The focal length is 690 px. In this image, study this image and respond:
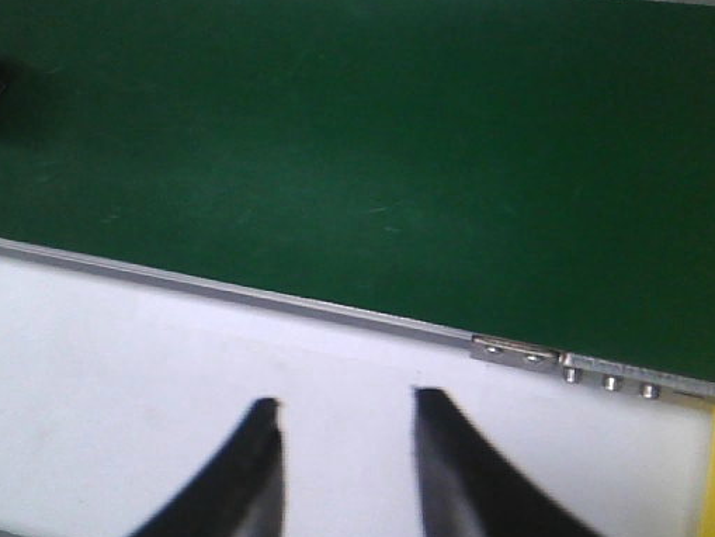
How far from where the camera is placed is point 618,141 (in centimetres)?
27.9

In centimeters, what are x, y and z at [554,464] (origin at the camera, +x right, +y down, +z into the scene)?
(9.0, 9.0, 32.2)

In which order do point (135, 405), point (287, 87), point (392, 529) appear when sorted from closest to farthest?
point (287, 87)
point (392, 529)
point (135, 405)

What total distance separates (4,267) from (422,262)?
0.24 metres

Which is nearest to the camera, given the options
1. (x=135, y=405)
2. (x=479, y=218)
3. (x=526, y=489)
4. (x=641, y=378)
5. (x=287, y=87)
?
(x=526, y=489)

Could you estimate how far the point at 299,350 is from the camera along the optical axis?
351 millimetres

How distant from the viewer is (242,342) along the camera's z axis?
355 millimetres

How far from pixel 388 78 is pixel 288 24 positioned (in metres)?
0.05

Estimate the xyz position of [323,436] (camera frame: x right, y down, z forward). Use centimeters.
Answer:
(-1.7, 8.2, 34.0)

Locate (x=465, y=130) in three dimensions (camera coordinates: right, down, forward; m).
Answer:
(0.045, -0.058, 0.288)

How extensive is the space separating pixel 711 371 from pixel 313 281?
0.500 ft

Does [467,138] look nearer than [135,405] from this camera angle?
Yes

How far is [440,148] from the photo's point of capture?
0.29m

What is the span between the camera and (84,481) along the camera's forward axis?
350 millimetres

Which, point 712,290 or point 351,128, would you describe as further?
point 351,128

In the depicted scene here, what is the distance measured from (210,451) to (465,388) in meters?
0.13

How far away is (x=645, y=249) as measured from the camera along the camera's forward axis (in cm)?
26.9

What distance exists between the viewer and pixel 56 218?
30.5cm

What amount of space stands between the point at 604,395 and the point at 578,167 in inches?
4.44

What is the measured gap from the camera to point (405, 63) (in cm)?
29.7

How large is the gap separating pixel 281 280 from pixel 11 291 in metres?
0.18

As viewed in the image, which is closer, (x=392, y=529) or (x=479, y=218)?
(x=479, y=218)

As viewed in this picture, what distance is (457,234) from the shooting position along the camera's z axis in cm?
28.0
